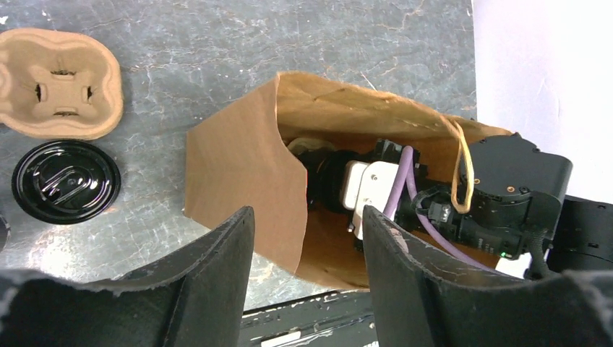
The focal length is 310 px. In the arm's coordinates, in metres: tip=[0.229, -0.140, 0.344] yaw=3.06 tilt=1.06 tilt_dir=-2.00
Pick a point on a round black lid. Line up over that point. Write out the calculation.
Round black lid: at (66, 180)
Going straight down, the gripper lands at: (204, 206)
Offset right in the picture ≈ -0.131 m
Offset up in the picture ≈ 0.029 m
Picture right, in the arm's axes = (cos(yaw), sin(yaw)) = (cos(3.06), sin(3.06)) = (-0.997, 0.082)
Picture up, in the arm's axes = (-sin(yaw), cos(yaw)) = (-0.082, -0.997)
Move = offset right × picture right + offset up × picture up = -0.131 × (-0.997, 0.082) + 0.029 × (-0.082, -0.997) = (0.128, -0.040) m
New position = tip + move = (0.229, -0.140) + (0.128, -0.040) = (0.357, -0.180) m
Distance to move = √(0.128² + (-0.040)²) = 0.134 m
Lined up already (within 0.02 m)? 0.134 ≥ 0.02, so no
